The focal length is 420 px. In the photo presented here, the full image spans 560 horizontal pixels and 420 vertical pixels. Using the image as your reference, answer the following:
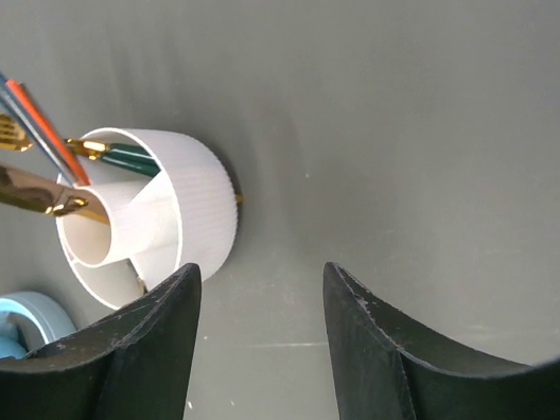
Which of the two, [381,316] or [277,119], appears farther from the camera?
[277,119]

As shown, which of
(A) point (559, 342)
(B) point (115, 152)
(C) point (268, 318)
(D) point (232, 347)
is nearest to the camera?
(A) point (559, 342)

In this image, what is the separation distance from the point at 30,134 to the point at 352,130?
9.67 inches

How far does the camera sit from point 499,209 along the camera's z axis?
0.924 feet

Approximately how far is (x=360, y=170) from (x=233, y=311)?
186mm

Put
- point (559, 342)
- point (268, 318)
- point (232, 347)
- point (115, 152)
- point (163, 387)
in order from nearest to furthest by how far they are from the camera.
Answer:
point (163, 387) → point (559, 342) → point (115, 152) → point (268, 318) → point (232, 347)

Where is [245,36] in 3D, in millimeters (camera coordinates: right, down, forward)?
(-30, -149, 358)

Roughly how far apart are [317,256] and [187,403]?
245 mm

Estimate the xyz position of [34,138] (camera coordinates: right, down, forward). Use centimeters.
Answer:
(-18.7, -5.5, 31.1)

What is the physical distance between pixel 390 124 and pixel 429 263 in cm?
10.7

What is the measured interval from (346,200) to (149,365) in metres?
0.268

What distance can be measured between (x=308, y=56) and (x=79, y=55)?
0.286m

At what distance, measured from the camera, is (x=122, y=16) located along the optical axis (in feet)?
1.385

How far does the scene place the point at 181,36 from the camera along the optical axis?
1.278ft

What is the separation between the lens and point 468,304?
30.0cm

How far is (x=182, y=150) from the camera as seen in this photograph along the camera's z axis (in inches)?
12.72

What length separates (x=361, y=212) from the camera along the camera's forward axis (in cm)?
32.9

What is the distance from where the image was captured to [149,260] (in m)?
0.335

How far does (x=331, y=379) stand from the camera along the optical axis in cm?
36.2

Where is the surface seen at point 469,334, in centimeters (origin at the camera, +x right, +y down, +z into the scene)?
(13.8, 9.1, 30.2)

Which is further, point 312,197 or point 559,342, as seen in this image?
point 312,197

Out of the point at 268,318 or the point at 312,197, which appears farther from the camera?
the point at 268,318

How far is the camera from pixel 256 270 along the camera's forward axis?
0.385 metres
